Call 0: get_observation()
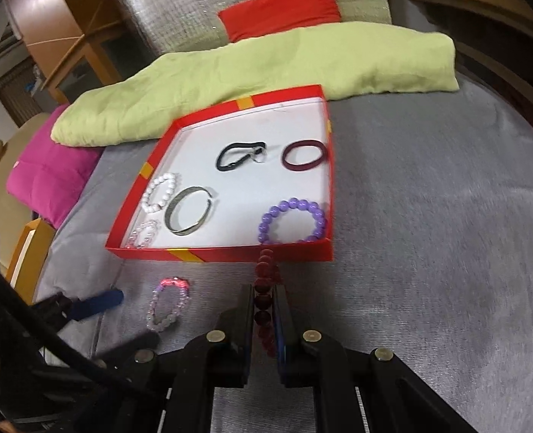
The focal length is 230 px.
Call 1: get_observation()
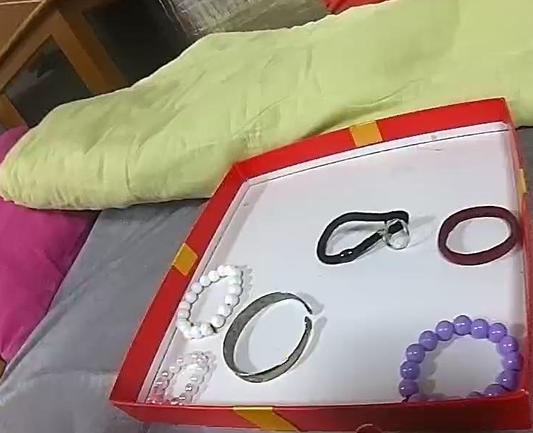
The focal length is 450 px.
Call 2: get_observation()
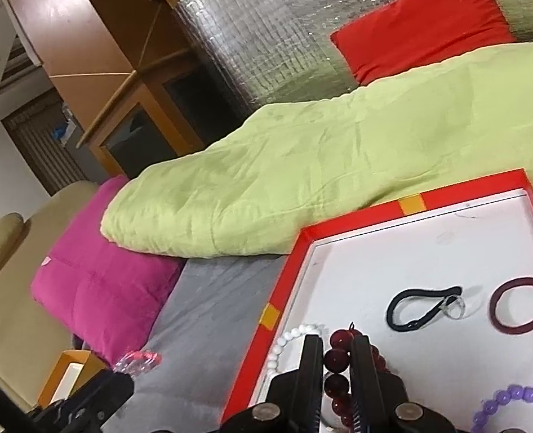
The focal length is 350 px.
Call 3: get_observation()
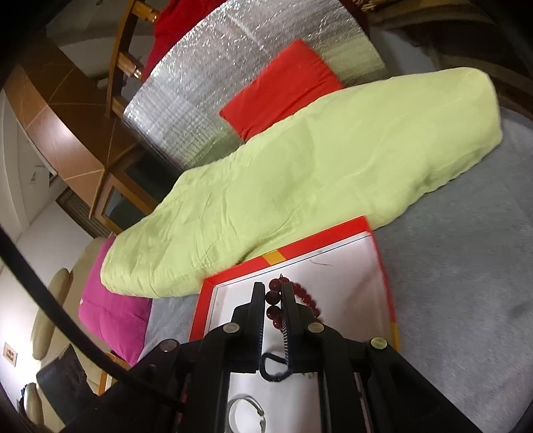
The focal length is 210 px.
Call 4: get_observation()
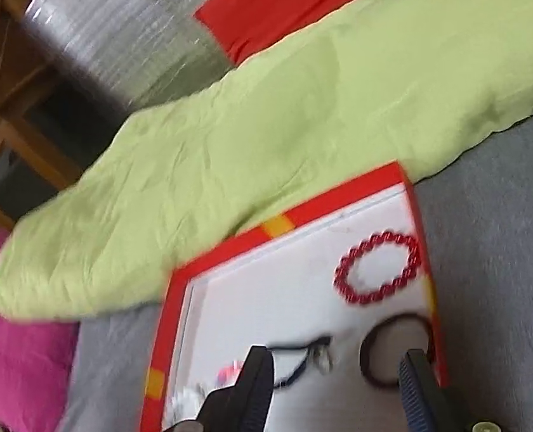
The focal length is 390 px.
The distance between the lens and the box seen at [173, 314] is 39.4cm.
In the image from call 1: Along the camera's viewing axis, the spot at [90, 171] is 50.9cm out.
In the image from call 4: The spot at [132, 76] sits 94.1cm from the camera.
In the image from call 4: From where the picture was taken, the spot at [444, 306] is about 21.7cm away.
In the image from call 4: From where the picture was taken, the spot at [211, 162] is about 38.6cm away.
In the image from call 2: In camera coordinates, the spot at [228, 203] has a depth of 46.9cm.
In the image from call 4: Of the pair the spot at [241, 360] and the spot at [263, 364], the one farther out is the spot at [241, 360].
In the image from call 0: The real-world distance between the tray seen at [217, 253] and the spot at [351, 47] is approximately 36.5cm.
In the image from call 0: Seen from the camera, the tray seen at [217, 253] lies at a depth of 19.2cm.
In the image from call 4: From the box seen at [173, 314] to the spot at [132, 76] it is 76.8cm.
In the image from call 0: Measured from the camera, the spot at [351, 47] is 28.4cm away.
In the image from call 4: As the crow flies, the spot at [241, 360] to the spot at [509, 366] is 20.6cm.
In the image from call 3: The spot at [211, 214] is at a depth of 30.6cm.
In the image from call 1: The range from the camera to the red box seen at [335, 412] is 18.4cm.
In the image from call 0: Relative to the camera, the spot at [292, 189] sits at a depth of 22.6cm.
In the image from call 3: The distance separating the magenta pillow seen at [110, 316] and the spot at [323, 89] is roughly 91.8cm.
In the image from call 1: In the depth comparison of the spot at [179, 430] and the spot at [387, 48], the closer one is the spot at [179, 430].
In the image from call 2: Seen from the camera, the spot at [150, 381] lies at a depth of 43.2cm.
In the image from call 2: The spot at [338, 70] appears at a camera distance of 90.0cm.
